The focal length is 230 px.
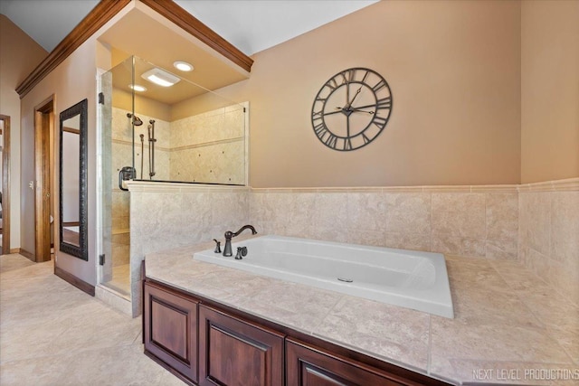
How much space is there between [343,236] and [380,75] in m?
1.41

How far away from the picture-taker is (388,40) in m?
1.95

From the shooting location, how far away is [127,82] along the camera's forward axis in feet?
6.90

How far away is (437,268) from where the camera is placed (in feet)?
4.23

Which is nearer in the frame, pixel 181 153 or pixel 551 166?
pixel 551 166

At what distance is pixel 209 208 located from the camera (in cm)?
218

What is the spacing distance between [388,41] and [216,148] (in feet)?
6.70

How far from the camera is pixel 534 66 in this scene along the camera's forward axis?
1.38m

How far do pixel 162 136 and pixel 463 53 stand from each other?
292 centimetres

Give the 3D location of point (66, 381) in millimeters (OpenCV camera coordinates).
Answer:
(-1127, 955, 1184)

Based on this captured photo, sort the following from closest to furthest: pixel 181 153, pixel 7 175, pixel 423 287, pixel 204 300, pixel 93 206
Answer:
pixel 204 300 < pixel 423 287 < pixel 93 206 < pixel 181 153 < pixel 7 175

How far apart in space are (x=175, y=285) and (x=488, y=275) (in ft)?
5.42

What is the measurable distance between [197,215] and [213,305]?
3.93 feet

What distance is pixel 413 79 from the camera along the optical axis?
1846 millimetres

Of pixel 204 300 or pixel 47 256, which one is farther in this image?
pixel 47 256

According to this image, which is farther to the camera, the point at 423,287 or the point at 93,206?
the point at 93,206

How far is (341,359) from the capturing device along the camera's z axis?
2.32 ft

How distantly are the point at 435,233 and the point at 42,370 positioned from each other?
254 cm

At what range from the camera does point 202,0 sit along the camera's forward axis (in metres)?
2.04

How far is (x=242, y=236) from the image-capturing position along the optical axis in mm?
2346

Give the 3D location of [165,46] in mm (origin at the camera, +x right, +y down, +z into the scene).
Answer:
(-1163, -1371, 2191)

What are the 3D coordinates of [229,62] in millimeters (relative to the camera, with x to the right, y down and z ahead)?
(-646, -1399, 2516)

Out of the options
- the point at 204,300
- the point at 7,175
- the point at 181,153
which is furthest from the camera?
the point at 7,175
